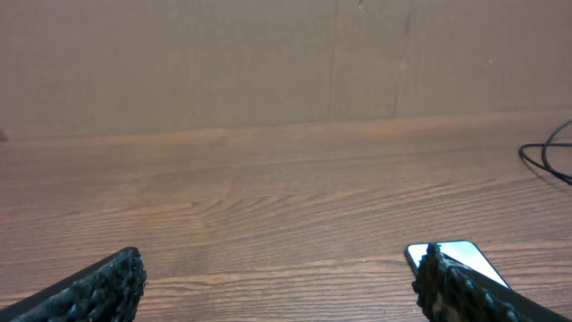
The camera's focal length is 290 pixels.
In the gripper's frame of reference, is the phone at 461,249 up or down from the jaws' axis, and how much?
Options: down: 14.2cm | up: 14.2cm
down: 14.2cm
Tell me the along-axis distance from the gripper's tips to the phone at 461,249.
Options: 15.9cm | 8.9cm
15.9cm
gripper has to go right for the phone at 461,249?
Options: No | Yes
Yes
